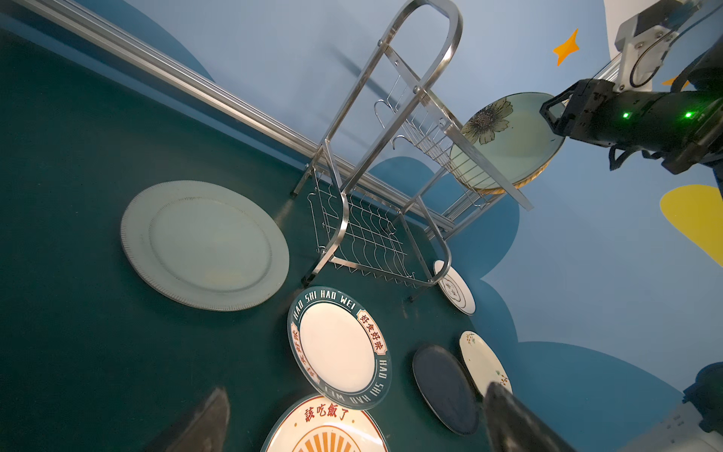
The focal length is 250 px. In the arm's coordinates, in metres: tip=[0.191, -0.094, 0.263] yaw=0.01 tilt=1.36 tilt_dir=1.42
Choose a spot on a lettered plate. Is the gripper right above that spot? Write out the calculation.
Lettered plate: at (337, 342)
Where the gripper would land: below the picture
Gap right in the picture: about 0.148 m
Gap up in the picture: about 0.183 m
Picture right, in the arm's axes = (cos(yaw), sin(yaw)) = (cos(0.01), sin(0.01)) = (1.000, 0.010)
Picture up, in the arm's axes = (-sin(yaw), cos(yaw)) = (-0.010, 1.000)
Move = gap right * picture right + gap up * picture up = 0.148 * (1.000, 0.010) + 0.183 * (-0.010, 1.000) = (0.146, 0.184) m
Target = tip + move = (0.191, -0.094) + (0.146, 0.184) = (0.337, 0.090) m
Distance to move = sqrt(0.146^2 + 0.184^2) = 0.235 m
Lined up (within 0.02 m)? 0.235 >= 0.02, so no
